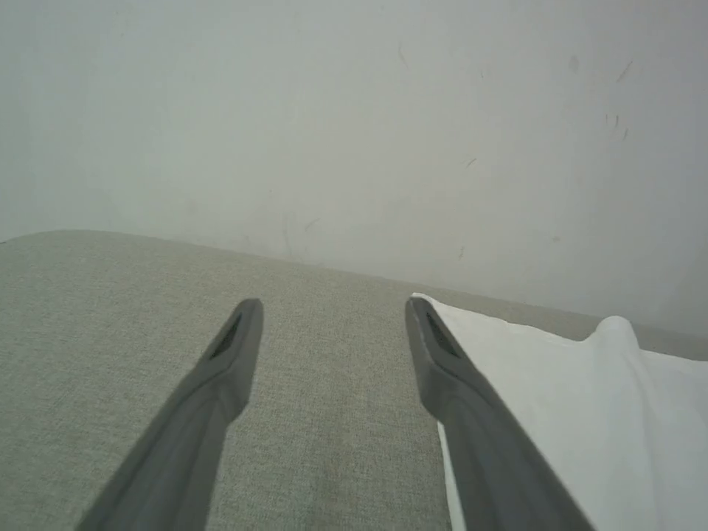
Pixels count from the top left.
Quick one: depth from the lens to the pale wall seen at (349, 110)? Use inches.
18.4 inches
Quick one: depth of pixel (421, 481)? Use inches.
7.6 inches
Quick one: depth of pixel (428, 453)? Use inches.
8.2 inches
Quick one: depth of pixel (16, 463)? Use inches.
6.7 inches
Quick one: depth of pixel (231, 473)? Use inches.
7.2 inches
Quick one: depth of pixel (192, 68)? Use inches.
17.9 inches
